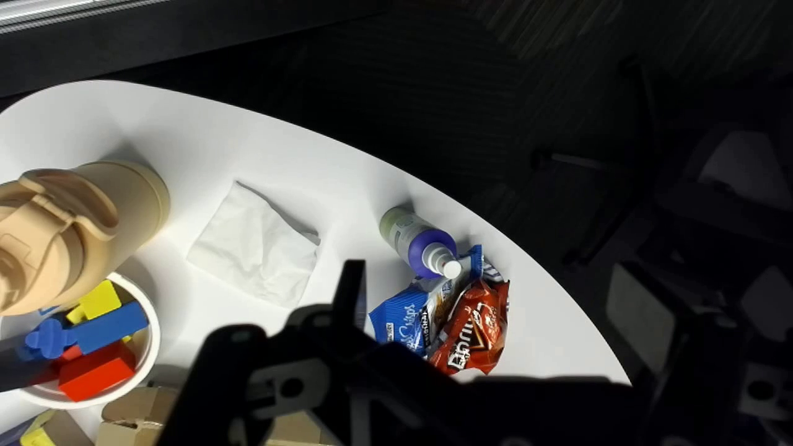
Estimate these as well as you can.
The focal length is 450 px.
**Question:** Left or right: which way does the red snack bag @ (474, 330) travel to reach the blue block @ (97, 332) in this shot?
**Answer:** Left.

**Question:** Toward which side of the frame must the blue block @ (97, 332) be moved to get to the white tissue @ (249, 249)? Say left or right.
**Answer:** Right.

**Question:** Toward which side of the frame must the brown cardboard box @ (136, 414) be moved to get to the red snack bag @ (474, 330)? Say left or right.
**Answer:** Right.

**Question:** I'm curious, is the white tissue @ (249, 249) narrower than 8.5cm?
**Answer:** No.

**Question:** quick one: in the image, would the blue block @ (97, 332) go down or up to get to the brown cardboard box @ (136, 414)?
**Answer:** Down.

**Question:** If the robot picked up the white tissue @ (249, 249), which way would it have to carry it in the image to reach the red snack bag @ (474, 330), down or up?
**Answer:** Down.

